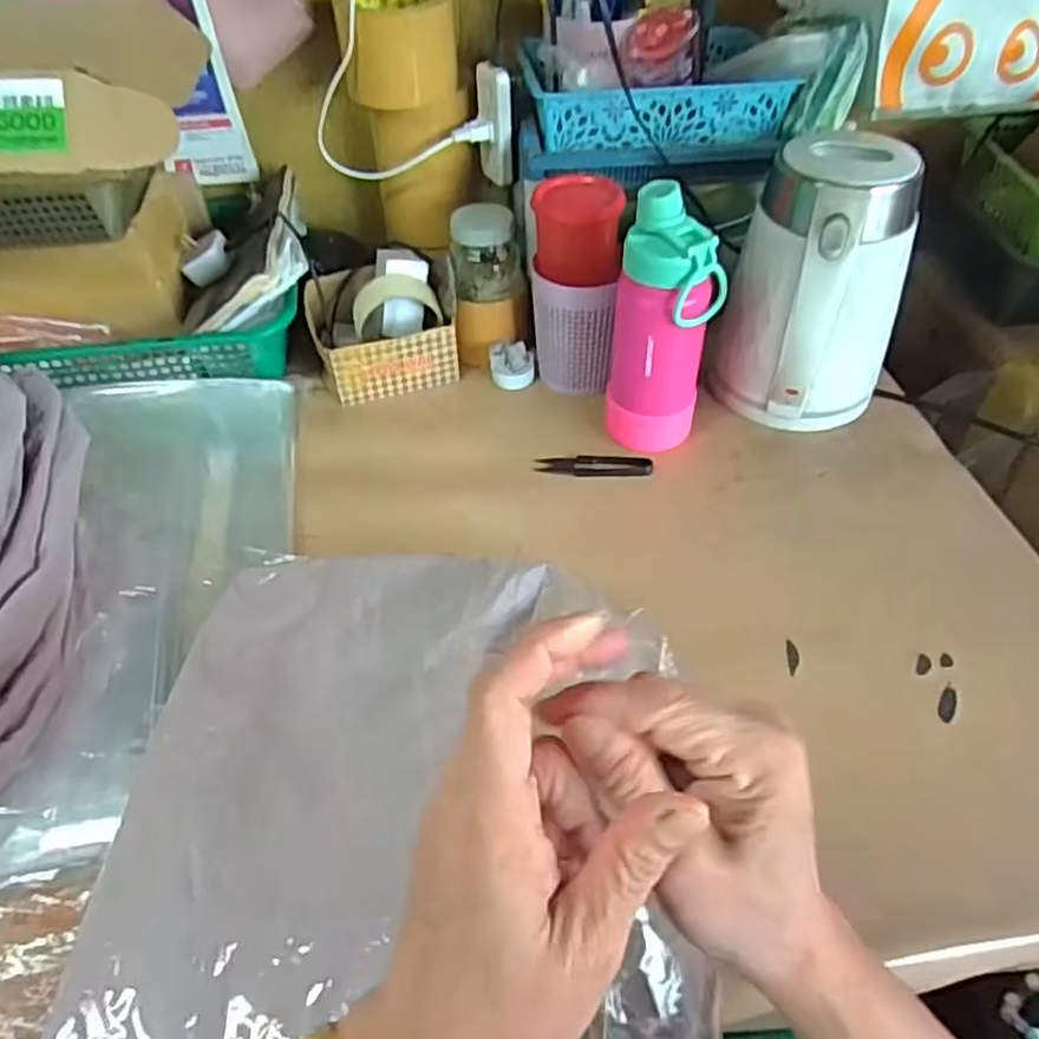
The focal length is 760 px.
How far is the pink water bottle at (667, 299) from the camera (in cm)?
61.3
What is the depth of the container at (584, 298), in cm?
68.6
